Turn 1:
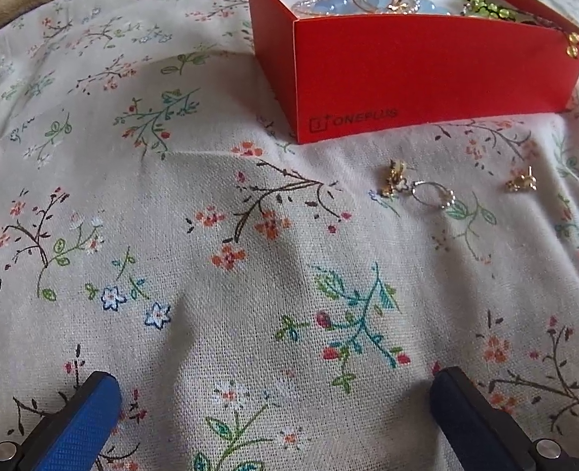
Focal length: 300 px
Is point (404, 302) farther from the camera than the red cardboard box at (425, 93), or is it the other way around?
the red cardboard box at (425, 93)
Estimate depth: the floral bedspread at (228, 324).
107 millimeters
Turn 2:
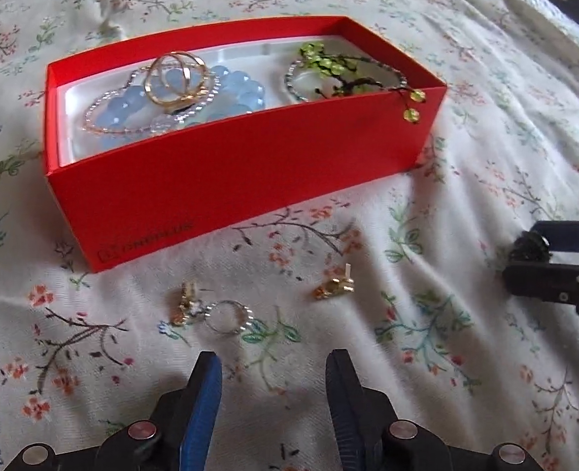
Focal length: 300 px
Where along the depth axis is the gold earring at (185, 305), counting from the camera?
139 millimeters
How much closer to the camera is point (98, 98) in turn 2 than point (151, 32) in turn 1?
81 millimeters
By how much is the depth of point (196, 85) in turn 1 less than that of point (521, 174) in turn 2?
40 millimeters
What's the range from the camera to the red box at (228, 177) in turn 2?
139 millimeters
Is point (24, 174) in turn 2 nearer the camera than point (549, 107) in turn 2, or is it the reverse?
point (24, 174) in turn 2
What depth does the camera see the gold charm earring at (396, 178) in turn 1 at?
145 millimeters
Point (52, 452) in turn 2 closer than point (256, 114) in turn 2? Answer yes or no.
yes
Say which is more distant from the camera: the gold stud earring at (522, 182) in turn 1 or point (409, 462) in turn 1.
the gold stud earring at (522, 182) in turn 1
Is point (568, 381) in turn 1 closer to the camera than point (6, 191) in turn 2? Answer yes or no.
yes
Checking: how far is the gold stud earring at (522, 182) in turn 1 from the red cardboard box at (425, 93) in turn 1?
61 millimeters
